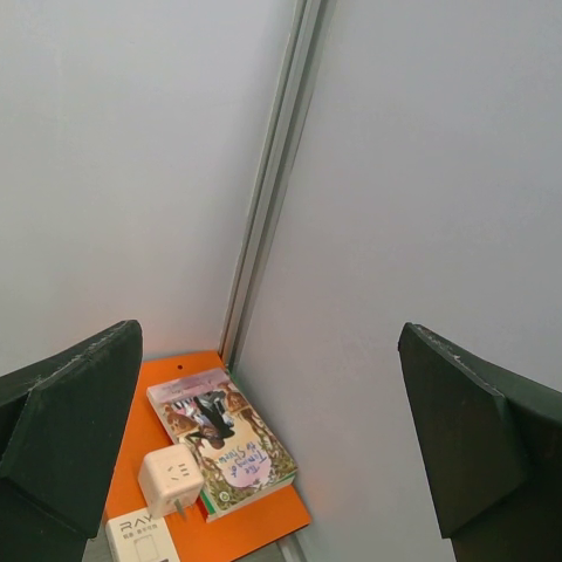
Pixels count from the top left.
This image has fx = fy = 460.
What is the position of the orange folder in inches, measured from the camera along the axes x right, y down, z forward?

(-2.3, 12.0, 21.1)

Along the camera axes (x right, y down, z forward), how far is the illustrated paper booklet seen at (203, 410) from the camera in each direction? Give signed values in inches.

(-4.1, 7.2, 25.3)

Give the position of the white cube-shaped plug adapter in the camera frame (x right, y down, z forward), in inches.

(-4.8, 8.9, 20.5)

